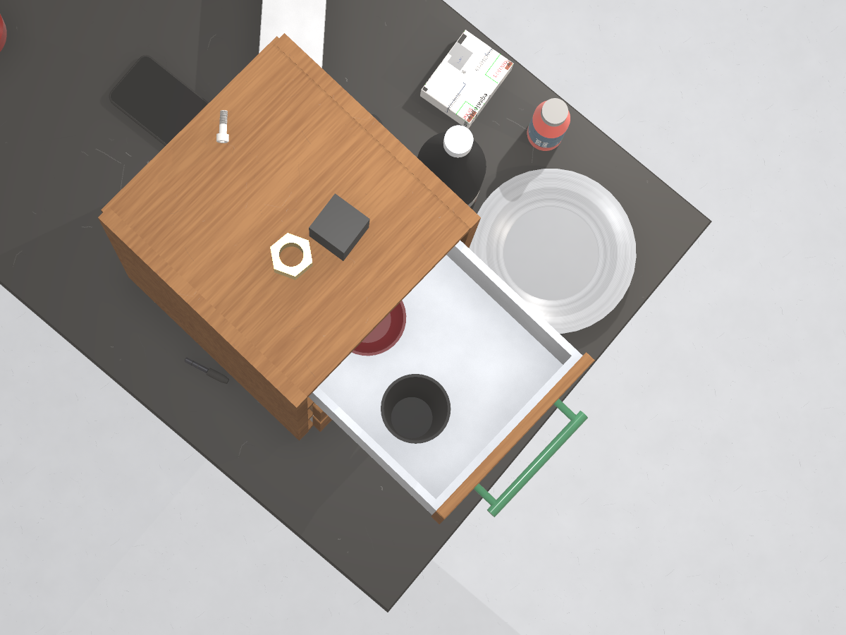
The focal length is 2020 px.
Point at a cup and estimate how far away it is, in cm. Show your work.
Pixel: (415, 408)
Edges: (381, 408), (450, 408)
Apparent span = 450 - 381 = 69 px
Actual span ≈ 7.0 cm
Distance from the camera = focal length × actual span / apparent span = 2020 × 7.0 / 69 = 204.9 cm
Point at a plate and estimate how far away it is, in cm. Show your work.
Pixel: (558, 245)
Edges: (501, 184), (621, 298)
Apparent span = √((621 - 501)² + (298 - 184)²) = 166 px
Actual span ≈ 19.2 cm
Distance from the camera = focal length × actual span / apparent span = 2020 × 19.2 / 166 = 233.6 cm
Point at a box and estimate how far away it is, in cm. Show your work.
Pixel: (466, 79)
Edges: (442, 111), (489, 47)
Apparent span = √((489 - 442)² + (111 - 47)²) = 79 px
Actual span ≈ 9.5 cm
Distance from the camera = focal length × actual span / apparent span = 2020 × 9.5 / 79 = 242.9 cm
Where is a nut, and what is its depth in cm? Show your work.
Pixel: (288, 243)
Edges: (287, 233), (295, 279)
Apparent span = √((295 - 287)² + (279 - 233)²) = 47 px
Actual span ≈ 4.7 cm
Distance from the camera = focal length × actual span / apparent span = 2020 × 4.7 / 47 = 202.0 cm
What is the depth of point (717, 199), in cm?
328.2
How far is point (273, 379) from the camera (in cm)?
199.1
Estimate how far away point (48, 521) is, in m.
3.14
